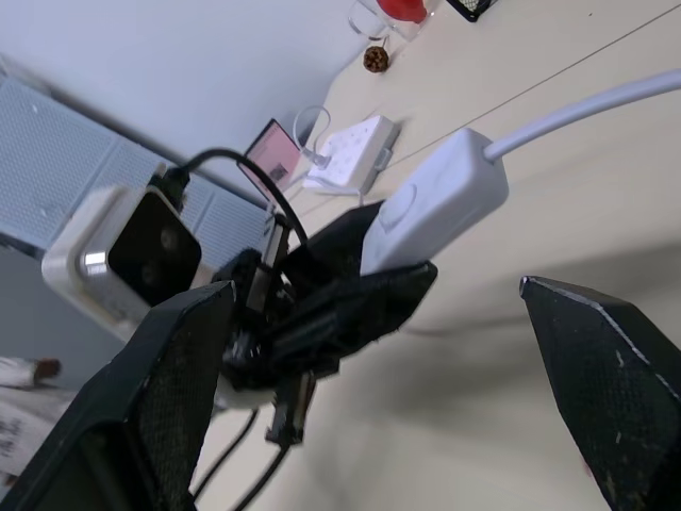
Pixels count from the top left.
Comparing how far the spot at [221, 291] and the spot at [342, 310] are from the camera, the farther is the spot at [342, 310].
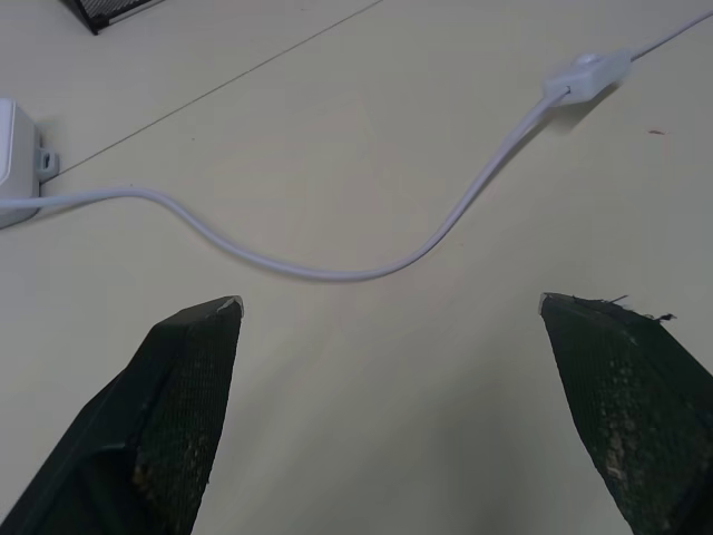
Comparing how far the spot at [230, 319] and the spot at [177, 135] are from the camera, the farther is the spot at [177, 135].
